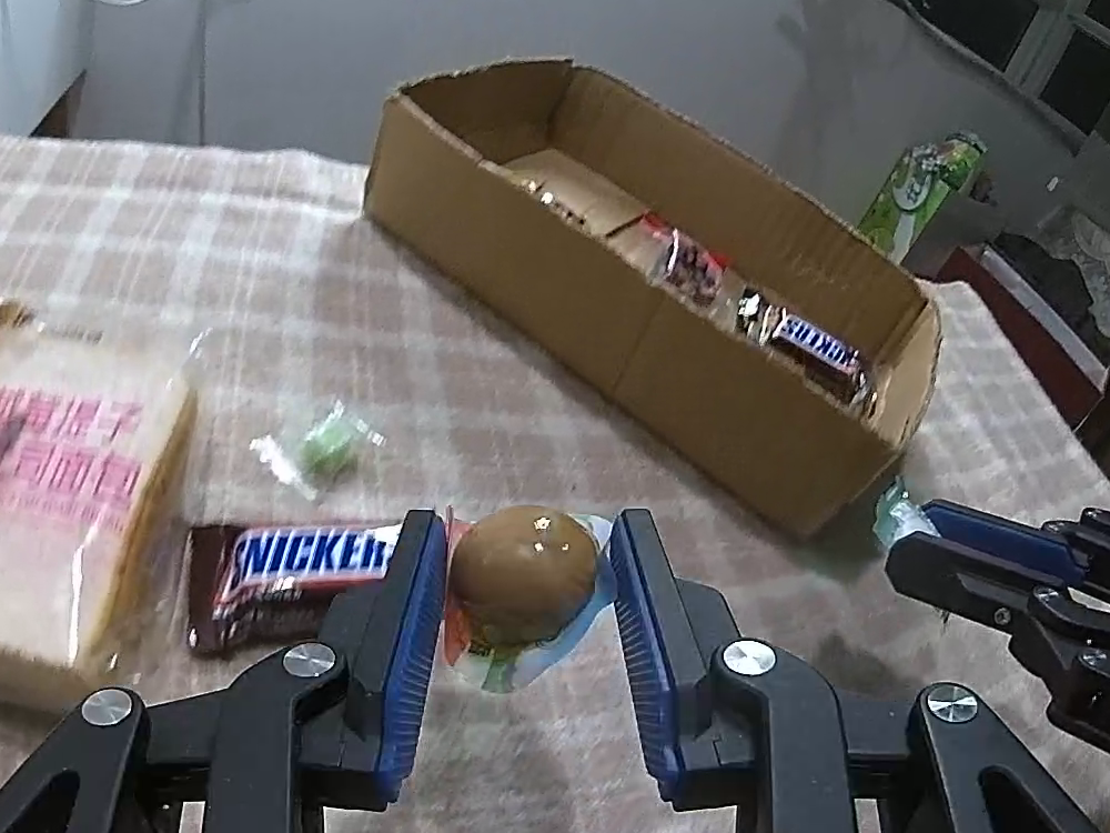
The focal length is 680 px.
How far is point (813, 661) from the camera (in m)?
0.211
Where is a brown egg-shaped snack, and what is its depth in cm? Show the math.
Position in the image: (526, 565)
Edges: (461, 608), (592, 539)
Apparent span = √((592 - 461)² + (608 - 539)²) = 148 px
Actual span ≈ 2.7 cm
Distance = focal length · actual span / apparent span = 680 · 2.7 / 148 = 12.4 cm
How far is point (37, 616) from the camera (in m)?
0.114
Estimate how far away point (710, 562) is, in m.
0.234
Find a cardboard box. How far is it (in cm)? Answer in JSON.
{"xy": [773, 239], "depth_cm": 37.2}
